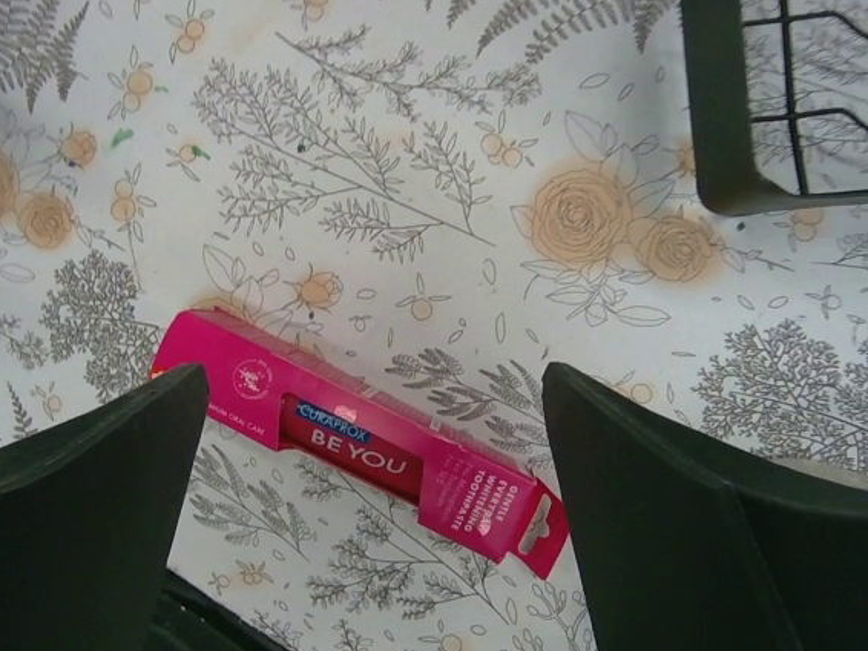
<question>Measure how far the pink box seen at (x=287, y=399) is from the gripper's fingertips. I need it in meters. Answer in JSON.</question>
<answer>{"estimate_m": 0.10}</answer>
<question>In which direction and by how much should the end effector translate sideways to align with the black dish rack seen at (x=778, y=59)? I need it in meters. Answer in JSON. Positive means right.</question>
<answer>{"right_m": 0.16}</answer>
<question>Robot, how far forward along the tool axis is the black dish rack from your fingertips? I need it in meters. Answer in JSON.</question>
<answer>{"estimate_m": 0.14}</answer>
